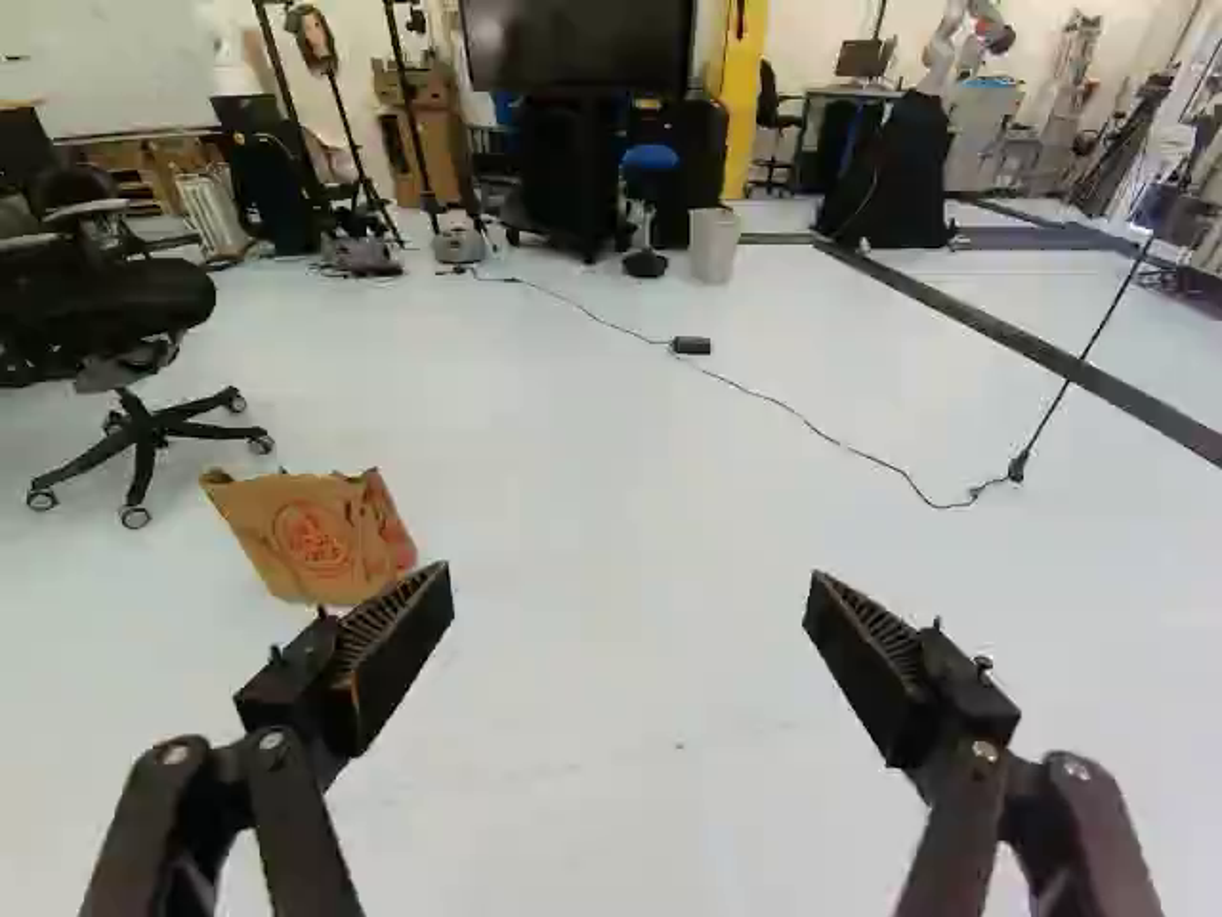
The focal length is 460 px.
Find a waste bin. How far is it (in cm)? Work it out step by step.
Location: (716, 247)
Edges: (688, 245), (736, 245)
Span in the image = 736 − 688 = 48 px
Actual span ≈ 29.0 cm
Depth = focal length × actual span ÷ span in the image = 460 × 29.0 ÷ 48 = 277.9 cm
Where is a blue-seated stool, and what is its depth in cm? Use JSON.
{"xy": [650, 157], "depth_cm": 238.4}
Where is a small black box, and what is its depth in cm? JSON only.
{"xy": [692, 344], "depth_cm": 213.0}
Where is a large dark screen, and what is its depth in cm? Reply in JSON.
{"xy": [577, 42], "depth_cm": 249.9}
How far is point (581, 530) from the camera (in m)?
1.329
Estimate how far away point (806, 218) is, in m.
4.345
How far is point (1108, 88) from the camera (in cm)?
465.6
